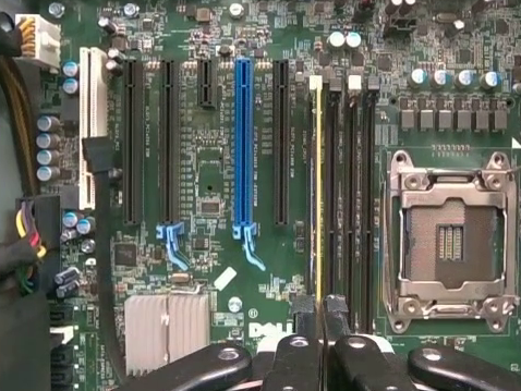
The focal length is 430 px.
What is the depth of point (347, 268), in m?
0.239
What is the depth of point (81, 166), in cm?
22.3
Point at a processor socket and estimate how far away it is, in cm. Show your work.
Location: (451, 219)
Edge pixels: (448, 169), (450, 318)
Apparent size = √((450 − 448)² + (318 − 169)²) = 149 px
True size ≈ 8.3 cm
Distance from the camera = focal length × true size / apparent size = 430 × 8.3 / 149 = 24.0 cm
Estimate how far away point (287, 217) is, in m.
0.235
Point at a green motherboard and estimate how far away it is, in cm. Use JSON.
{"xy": [182, 157], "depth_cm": 24.0}
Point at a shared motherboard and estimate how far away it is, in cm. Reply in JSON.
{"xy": [274, 126], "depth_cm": 23.6}
